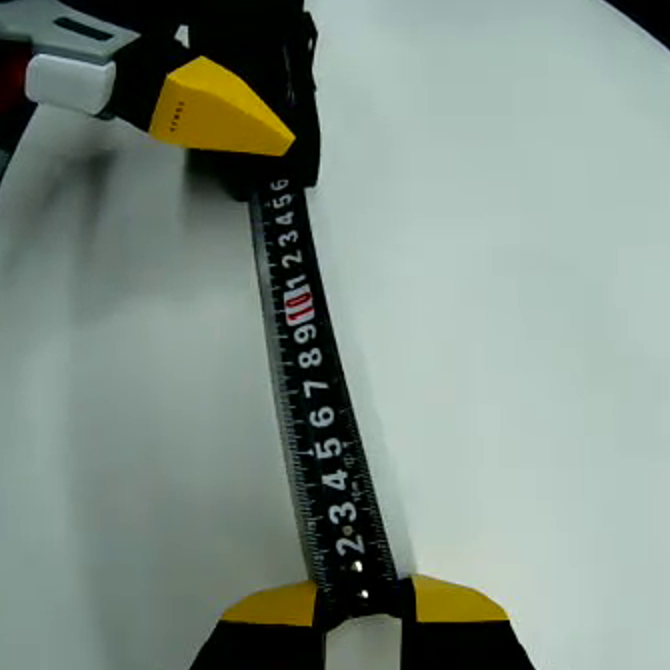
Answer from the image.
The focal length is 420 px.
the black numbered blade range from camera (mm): 110
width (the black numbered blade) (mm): 21
